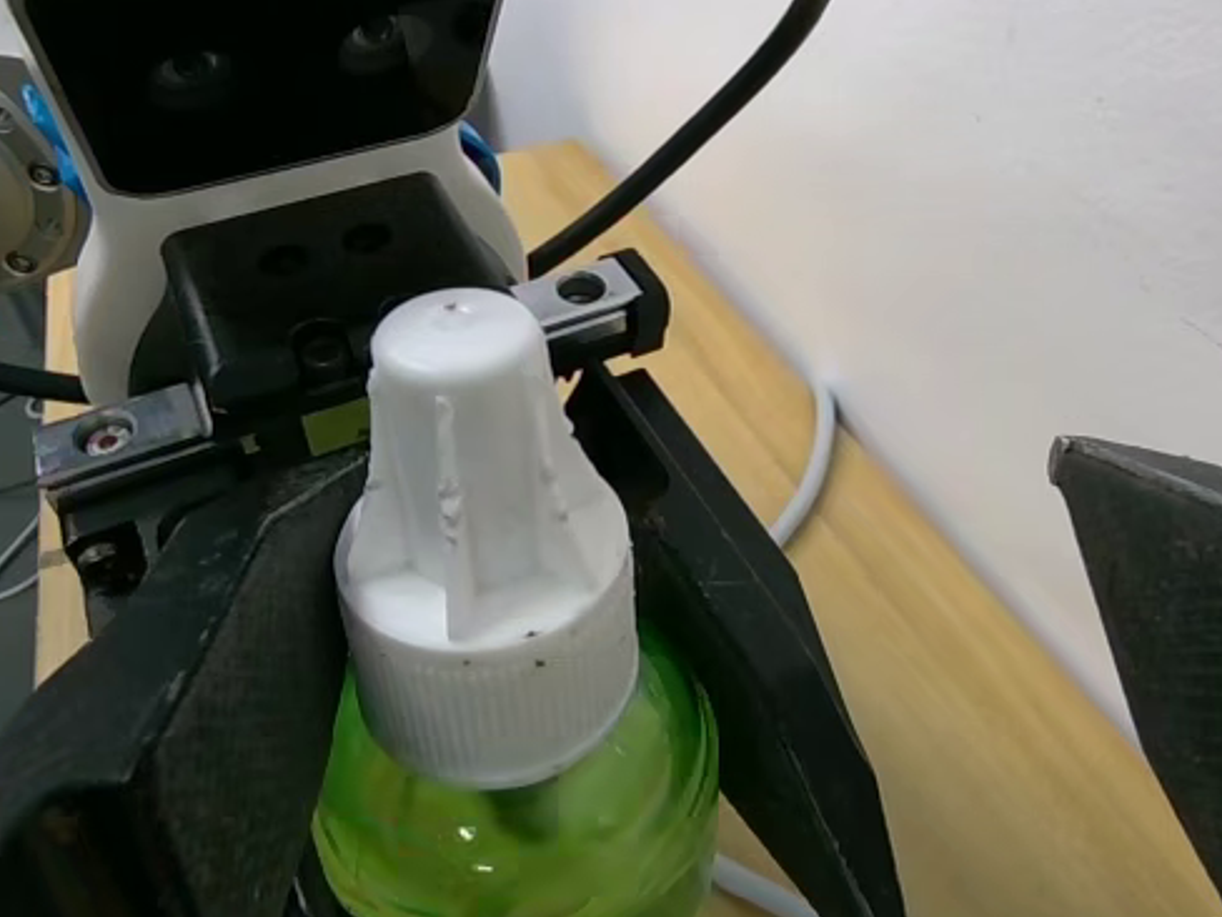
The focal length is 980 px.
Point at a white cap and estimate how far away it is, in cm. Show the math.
Position in the image: (484, 529)
Endpoints: (468, 288), (497, 789)
Apparent size = √((497 - 468)² + (789 - 288)²) = 502 px
True size ≈ 4.5 cm
Distance from the camera = focal length × true size / apparent size = 980 × 4.5 / 502 = 8.8 cm
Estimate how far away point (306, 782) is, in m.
0.08
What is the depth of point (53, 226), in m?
0.21
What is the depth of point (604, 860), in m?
0.10
